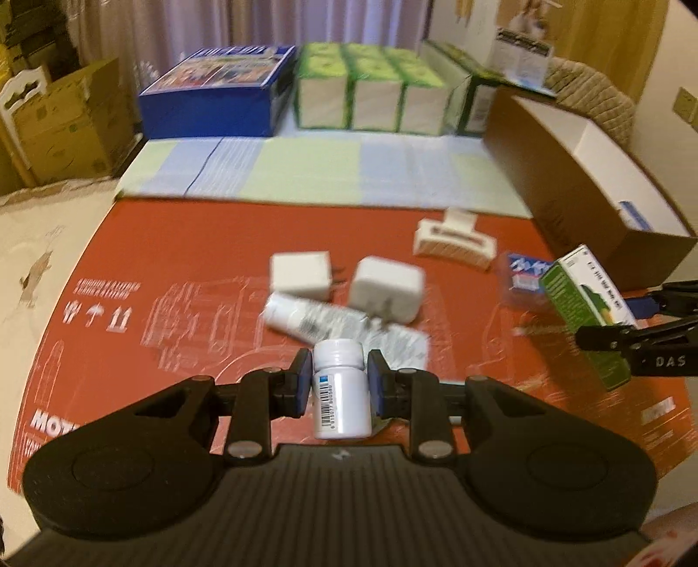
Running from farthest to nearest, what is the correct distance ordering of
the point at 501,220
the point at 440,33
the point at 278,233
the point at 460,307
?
1. the point at 440,33
2. the point at 501,220
3. the point at 278,233
4. the point at 460,307

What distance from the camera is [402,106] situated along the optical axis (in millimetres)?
461

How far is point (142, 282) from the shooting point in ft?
0.950

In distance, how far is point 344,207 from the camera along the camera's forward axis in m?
0.378

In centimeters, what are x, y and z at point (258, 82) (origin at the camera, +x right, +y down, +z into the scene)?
(-12.1, -28.4, 40.1)

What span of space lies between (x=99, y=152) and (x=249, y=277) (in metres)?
0.998

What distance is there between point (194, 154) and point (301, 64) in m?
0.232

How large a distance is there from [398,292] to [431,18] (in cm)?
145.9

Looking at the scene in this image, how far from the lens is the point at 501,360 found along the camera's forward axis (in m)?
0.265

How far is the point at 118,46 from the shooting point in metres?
0.998

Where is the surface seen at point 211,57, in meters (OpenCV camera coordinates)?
(-0.252, -0.425, 0.487)

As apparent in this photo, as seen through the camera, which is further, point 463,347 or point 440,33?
point 440,33

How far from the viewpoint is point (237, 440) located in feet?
0.211

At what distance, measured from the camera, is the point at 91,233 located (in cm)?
67.8

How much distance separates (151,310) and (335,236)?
0.203m

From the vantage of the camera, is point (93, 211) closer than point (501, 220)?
No

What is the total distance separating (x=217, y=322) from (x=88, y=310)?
15.1 centimetres

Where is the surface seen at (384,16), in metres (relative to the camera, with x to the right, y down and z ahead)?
(0.188, -1.148, 1.081)

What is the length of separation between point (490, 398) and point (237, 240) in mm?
306

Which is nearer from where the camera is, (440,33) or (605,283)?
(605,283)

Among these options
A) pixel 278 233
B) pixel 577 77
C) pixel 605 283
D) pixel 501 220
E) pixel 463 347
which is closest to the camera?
pixel 605 283

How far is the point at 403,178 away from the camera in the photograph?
0.420 meters

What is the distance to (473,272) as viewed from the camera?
32.8 cm
